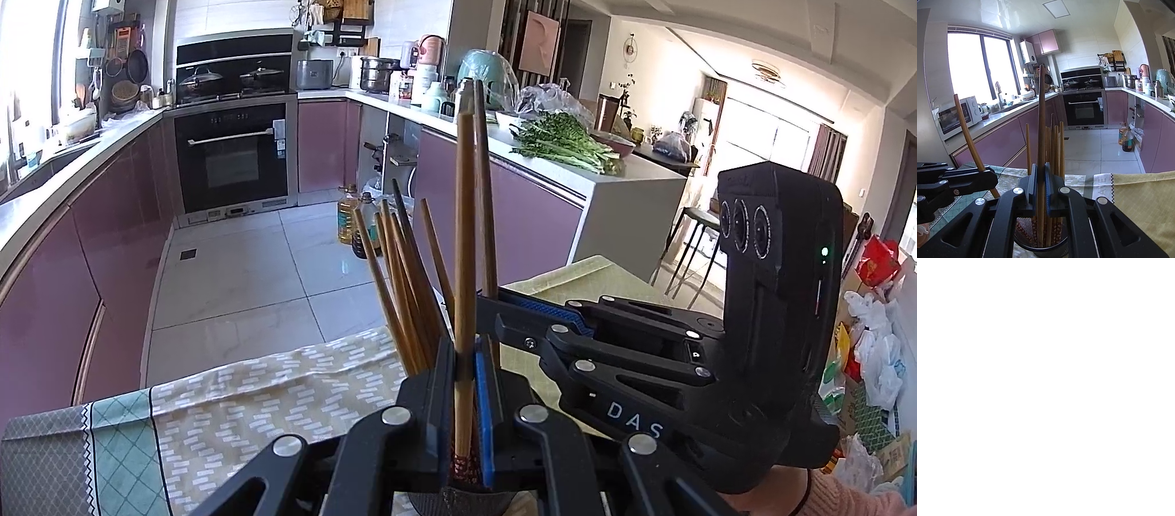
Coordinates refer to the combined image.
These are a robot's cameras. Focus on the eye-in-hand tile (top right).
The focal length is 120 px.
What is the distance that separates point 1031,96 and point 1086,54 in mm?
1590

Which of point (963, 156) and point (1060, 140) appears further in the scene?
point (963, 156)

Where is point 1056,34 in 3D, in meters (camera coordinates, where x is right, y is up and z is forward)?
(0.279, 2.176, 2.184)

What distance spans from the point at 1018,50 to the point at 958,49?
4.217ft

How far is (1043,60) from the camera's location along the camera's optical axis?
2.60 meters

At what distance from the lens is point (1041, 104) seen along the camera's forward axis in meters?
0.11

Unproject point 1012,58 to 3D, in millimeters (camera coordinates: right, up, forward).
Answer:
(-657, 1442, 2114)

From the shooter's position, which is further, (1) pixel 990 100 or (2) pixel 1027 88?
(2) pixel 1027 88

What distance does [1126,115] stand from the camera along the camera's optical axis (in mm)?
1854

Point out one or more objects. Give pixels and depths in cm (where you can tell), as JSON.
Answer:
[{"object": "oven", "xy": [1084, 107], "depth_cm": 222.6}, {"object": "yellow cloth", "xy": [1154, 198]}, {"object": "black mesh holder", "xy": [1019, 236]}]

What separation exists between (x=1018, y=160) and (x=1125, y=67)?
2713mm

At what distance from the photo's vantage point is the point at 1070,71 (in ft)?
7.93

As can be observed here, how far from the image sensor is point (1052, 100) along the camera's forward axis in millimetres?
2097

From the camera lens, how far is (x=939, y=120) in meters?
0.61

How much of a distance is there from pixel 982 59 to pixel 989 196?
6.319 feet

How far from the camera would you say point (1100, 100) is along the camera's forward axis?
204.2 centimetres

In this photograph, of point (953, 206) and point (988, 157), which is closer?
point (953, 206)

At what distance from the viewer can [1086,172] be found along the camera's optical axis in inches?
50.76
